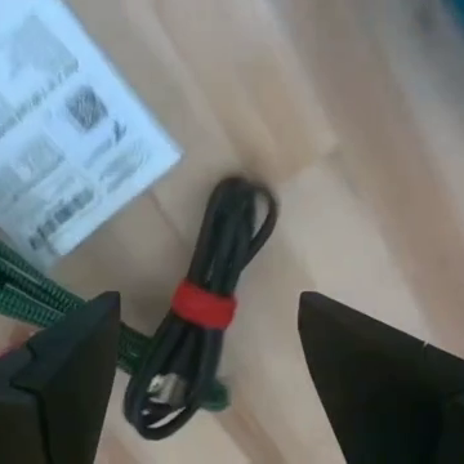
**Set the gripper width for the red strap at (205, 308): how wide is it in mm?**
15 mm

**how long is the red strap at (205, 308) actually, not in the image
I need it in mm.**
28 mm

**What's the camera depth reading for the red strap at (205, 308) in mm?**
179 mm

